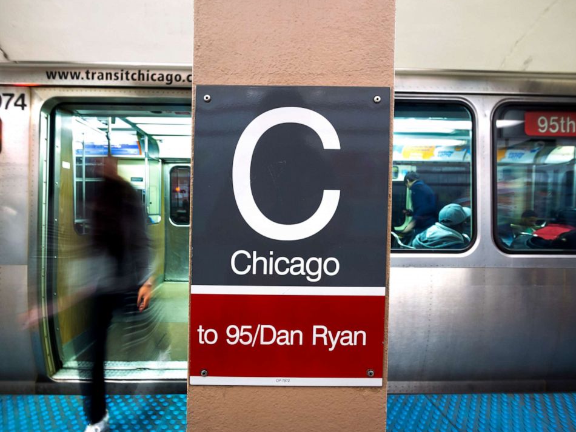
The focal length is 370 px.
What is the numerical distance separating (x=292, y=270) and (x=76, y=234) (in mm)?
2584

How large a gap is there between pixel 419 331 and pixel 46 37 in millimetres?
3098

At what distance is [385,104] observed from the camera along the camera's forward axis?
3.54 ft

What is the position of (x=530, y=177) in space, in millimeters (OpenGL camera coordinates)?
(1714, 269, -2603)

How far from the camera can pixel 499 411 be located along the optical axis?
2.39 meters

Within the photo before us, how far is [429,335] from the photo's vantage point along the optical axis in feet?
8.20

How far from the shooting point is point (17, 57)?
2398 millimetres

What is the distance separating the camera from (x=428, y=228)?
8.53ft

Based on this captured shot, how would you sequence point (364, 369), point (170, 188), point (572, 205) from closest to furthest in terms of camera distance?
point (364, 369) → point (572, 205) → point (170, 188)

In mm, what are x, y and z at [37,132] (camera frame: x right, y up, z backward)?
(-1666, 556, -2482)

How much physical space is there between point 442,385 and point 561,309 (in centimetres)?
97

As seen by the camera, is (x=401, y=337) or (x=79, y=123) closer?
(x=401, y=337)

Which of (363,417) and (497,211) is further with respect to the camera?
(497,211)

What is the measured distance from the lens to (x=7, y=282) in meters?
2.45

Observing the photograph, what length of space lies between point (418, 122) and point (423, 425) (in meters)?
1.97

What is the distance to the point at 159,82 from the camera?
2.45 m

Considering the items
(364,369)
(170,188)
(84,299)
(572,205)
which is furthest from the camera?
(170,188)

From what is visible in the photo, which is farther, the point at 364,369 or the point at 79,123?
the point at 79,123

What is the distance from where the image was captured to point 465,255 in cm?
253

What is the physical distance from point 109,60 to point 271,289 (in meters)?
2.11

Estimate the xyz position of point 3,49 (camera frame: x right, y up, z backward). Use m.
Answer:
(-1.81, 1.06, -2.38)

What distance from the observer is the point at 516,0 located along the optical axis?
7.89 ft

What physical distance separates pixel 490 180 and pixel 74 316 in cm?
331
